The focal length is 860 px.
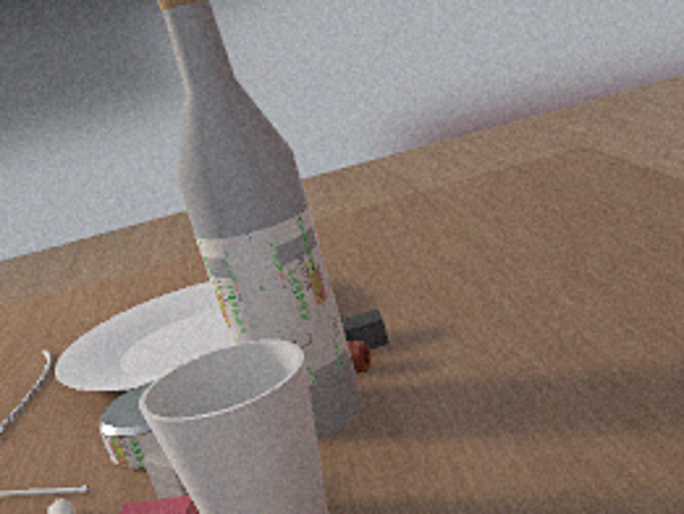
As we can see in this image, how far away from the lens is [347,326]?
708 mm

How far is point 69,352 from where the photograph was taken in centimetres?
84.1

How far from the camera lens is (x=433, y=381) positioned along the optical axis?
0.623m

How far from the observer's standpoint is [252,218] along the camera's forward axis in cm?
54.1

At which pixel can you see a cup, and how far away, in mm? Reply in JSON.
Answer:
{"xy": [245, 449], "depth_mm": 429}
